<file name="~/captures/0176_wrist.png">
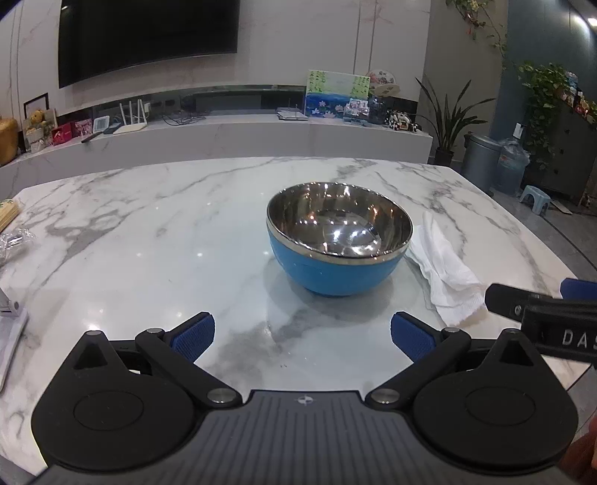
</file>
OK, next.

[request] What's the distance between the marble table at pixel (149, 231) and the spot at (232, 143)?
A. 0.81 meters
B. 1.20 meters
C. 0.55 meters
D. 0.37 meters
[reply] B.
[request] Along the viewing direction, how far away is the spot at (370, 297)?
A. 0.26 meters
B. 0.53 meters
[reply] A.
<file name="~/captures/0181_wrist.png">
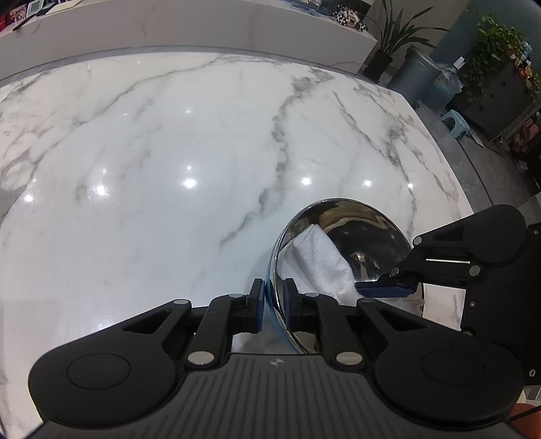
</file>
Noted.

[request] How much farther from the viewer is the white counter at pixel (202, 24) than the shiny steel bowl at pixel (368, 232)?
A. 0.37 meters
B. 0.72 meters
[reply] B.
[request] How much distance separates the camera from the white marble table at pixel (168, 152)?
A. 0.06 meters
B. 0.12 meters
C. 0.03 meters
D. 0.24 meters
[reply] D.
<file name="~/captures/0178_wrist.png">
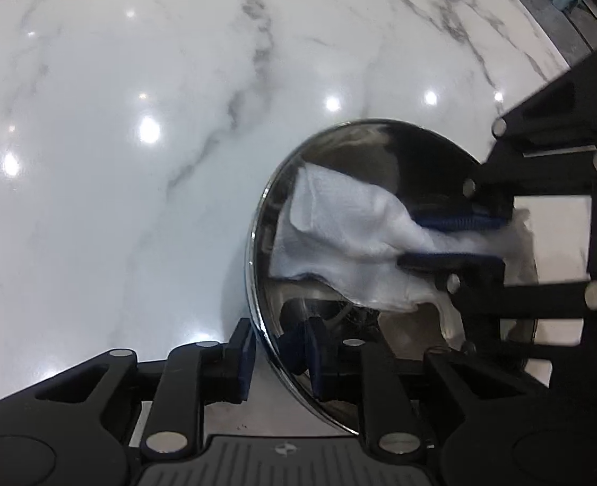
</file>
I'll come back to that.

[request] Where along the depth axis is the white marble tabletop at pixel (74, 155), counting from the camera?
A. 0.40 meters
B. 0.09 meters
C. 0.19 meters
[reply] C.
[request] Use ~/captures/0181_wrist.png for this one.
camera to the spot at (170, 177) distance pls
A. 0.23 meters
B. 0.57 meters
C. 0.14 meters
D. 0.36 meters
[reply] A.
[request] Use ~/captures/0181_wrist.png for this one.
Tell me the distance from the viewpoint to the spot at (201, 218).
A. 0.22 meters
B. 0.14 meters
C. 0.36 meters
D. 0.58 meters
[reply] A.
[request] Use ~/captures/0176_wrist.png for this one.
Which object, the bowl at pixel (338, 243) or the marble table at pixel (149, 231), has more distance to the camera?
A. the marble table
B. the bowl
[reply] A.
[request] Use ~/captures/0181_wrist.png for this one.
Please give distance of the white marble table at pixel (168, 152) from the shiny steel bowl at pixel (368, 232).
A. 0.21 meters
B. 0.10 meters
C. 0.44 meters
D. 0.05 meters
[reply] A.
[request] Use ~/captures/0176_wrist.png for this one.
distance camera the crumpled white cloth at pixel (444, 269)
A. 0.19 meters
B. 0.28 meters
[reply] B.
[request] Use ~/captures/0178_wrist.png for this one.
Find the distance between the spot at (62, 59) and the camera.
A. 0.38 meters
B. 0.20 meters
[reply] B.
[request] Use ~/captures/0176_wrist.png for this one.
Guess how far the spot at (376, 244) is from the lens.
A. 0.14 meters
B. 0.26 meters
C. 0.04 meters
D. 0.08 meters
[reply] B.
